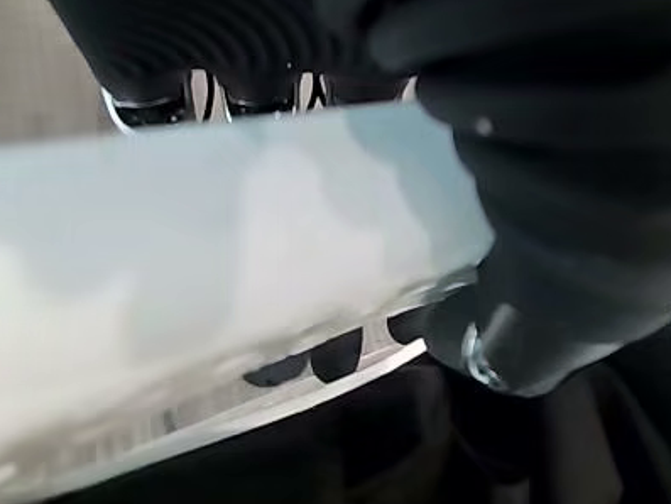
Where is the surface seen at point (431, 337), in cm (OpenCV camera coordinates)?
(2.1, 1.9, 11.6)

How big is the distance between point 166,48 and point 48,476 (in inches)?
3.21

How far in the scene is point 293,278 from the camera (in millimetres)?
76

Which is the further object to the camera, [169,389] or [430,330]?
[430,330]

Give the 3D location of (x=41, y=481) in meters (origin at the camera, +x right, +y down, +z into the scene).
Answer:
(-0.058, 0.045, 0.100)

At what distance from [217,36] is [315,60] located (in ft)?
0.046

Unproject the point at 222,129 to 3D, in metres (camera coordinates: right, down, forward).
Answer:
(-0.015, -0.016, 0.073)

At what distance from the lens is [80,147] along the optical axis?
0.066 m

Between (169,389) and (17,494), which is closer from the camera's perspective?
(169,389)

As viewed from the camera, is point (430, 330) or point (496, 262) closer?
point (496, 262)

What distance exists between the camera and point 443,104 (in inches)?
2.50

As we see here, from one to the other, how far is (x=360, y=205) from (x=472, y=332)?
4.0 cm

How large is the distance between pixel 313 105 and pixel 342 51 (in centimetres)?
2.6

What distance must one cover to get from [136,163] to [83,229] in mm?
11

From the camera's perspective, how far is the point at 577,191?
62mm

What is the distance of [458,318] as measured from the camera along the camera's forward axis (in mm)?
107

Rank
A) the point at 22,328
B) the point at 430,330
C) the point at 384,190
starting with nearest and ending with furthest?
the point at 22,328 → the point at 384,190 → the point at 430,330

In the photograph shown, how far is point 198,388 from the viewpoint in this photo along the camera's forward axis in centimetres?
8.1

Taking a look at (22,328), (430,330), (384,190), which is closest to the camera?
(22,328)

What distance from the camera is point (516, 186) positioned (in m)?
0.067

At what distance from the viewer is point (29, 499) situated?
0.108m

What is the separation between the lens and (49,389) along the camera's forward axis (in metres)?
0.066

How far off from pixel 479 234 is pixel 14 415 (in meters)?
0.074
